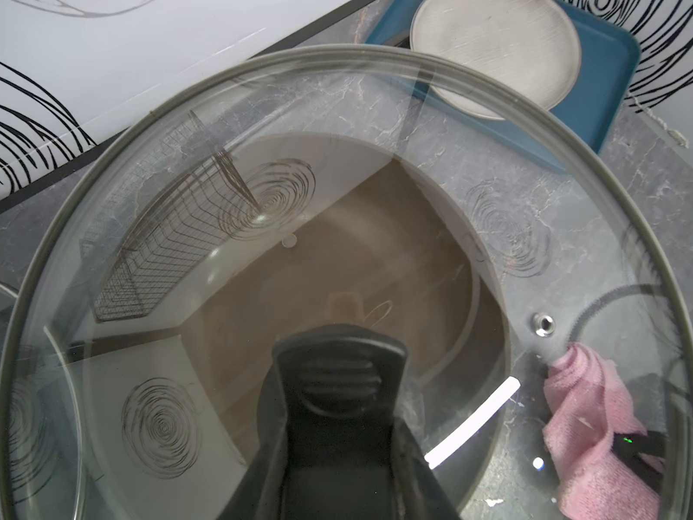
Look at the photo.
I need to know if the surface at [40, 86] is closer than 10cm to the camera.
no
Measure the straight-line distance from the surface at [560, 291] to the surface at [113, 21]. Answer in centimetres. Leave out the unit.
53.5
Find the real distance, not the image one, between the surface at [533, 281] and the surface at [268, 27]. Answer in centimetres. Leave out the unit.
44.1
Which sits in front relative to the camera, the surface at [532, 81] or the surface at [113, 21]?
surface at [113, 21]
distance camera the surface at [268, 27]
Answer in centimetres. Leave out the unit.
38.5
